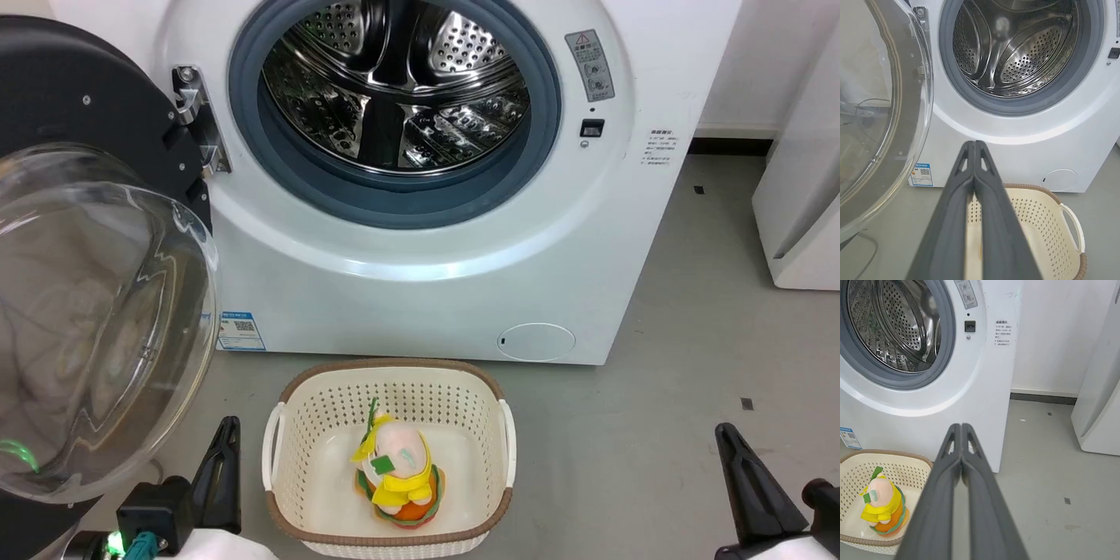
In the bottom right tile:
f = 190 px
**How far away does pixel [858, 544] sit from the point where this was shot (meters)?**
Approximately 0.384 meters.

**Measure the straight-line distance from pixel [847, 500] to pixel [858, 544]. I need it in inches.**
Roughly 8.2 inches.

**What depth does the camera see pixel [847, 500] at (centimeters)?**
Maybe 53.7 centimeters.

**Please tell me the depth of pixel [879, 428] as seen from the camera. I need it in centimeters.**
Close to 60.8 centimeters.

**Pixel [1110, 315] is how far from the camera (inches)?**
The depth is 23.8 inches.

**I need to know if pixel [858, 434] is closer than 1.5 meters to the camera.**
yep

